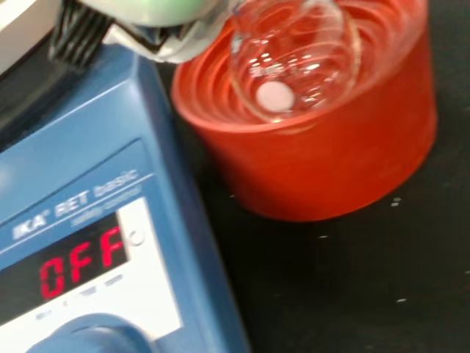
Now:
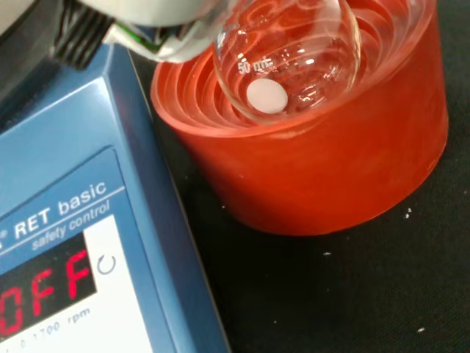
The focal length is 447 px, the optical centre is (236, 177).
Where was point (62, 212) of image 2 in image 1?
[98, 195]
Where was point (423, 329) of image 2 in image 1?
[404, 299]
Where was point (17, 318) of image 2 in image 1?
[59, 283]
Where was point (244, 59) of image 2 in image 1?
[255, 64]
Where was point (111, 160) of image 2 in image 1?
[140, 151]
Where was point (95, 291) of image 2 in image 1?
[127, 260]
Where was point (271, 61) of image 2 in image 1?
[279, 66]
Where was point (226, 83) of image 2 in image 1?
[239, 85]
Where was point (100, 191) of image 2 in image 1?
[133, 177]
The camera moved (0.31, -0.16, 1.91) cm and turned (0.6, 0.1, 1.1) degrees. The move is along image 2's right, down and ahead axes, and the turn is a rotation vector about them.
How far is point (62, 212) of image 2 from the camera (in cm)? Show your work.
Same point in image 1: (98, 195)
Lens distortion: small
With the camera's turn undone = (98, 195) rotated by (-0.6, -0.1, -1.1) degrees = (97, 202)
Parallax in x = 97 - 62 = 35 px
Pixels from centre = 97 - 236 = -139 px
Depth = (focal length * move right - pixels from centre * move ahead) / parallax = (447 * 0.31 - (-139) * 1.91) / 35 = (138.57 - (-265.49)) / 35 = 404.06 / 35 = 11.5 cm
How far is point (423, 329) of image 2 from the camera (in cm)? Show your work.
Same point in image 1: (404, 299)
Lens distortion: small
With the camera's turn undone = (404, 299) rotated by (-0.6, -0.1, -1.1) degrees = (406, 301)
Parallax in y = 301 - 329 = -28 px
Pixels from centre = 301 - 177 = 124 px
Depth = (focal length * move down - pixels from centre * move ahead) / parallax = (447 * (-0.16) - 124 * 1.91) / (-28) = (-71.52 - 236.84) / (-28) = -308.36 / (-28) = 11.0 cm
